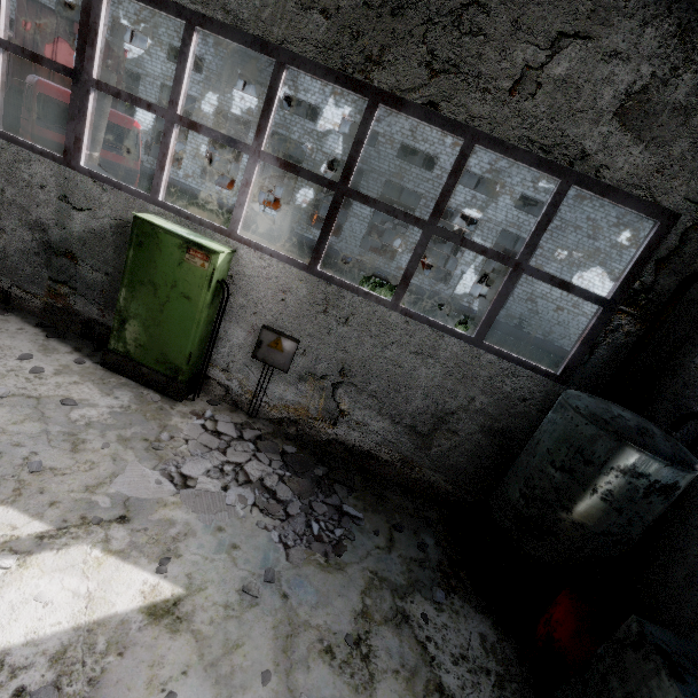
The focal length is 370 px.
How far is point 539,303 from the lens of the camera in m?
27.4

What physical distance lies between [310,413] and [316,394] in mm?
359

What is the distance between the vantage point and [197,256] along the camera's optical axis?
506cm

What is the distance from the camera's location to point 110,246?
5.70 m

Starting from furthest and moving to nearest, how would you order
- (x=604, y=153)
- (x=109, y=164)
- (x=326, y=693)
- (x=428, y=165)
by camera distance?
1. (x=428, y=165)
2. (x=109, y=164)
3. (x=604, y=153)
4. (x=326, y=693)

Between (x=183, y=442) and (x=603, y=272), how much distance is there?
30051mm

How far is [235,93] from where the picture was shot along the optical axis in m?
26.2

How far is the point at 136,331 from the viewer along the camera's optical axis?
18.1ft

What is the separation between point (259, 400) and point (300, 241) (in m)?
19.8

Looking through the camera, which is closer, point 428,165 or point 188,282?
point 188,282

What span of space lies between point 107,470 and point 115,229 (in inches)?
144

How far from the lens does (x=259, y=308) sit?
5.64 metres

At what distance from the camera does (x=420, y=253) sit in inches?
202

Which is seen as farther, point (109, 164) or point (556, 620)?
point (109, 164)

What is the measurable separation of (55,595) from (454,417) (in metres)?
4.96

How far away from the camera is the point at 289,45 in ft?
15.1

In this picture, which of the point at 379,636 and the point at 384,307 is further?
the point at 384,307

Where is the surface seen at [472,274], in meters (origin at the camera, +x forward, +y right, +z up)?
(27.47, 9.21, 5.54)

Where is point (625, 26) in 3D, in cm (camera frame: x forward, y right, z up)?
(410, 304, 355)

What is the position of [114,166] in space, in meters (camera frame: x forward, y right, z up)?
(11.98, -7.75, 6.01)

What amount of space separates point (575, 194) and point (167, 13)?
90.7ft

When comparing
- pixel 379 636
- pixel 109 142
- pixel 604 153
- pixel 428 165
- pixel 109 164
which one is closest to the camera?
pixel 379 636

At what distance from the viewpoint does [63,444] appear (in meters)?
4.23
